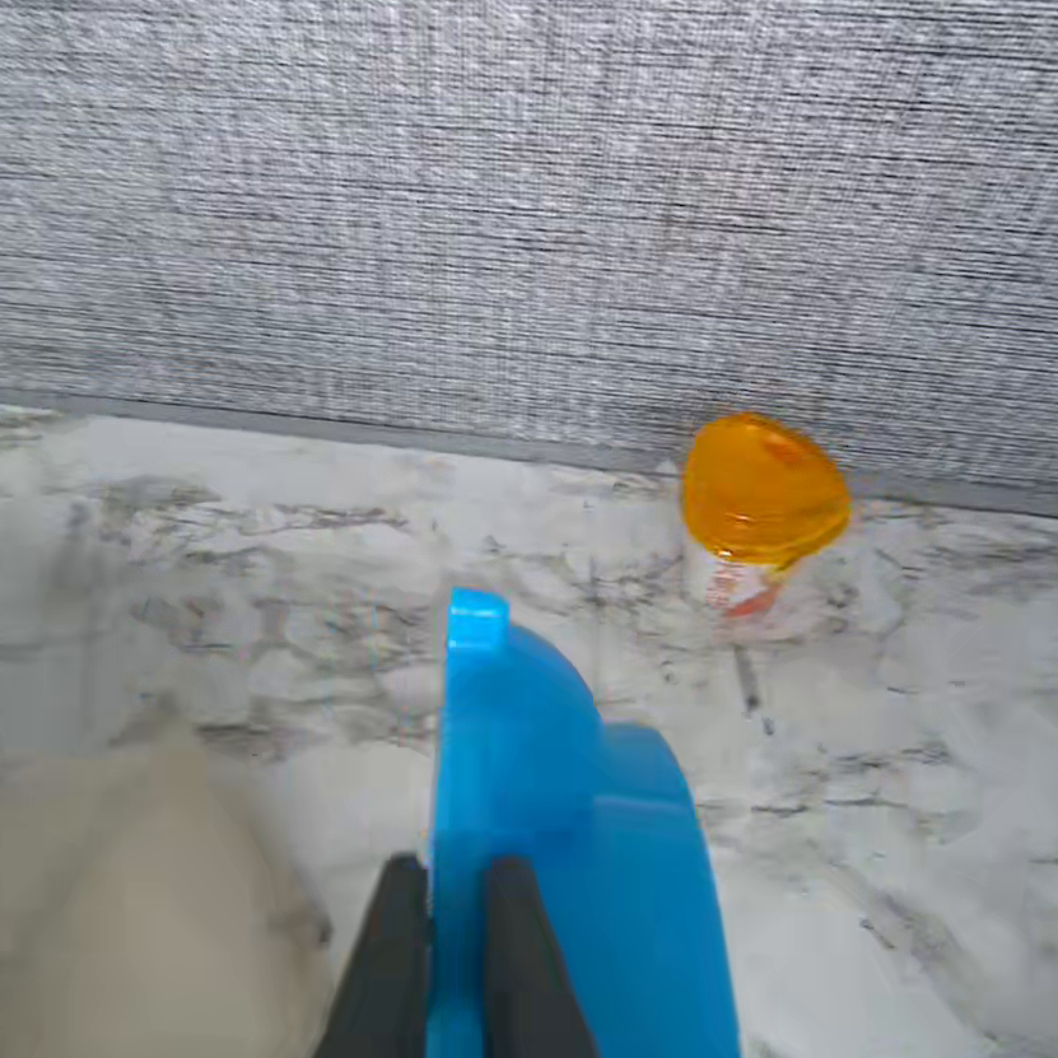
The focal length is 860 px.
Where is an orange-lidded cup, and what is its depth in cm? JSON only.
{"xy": [759, 492], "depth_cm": 50.7}
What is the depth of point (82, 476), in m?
0.686
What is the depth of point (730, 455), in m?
0.525
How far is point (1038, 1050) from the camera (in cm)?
42.3
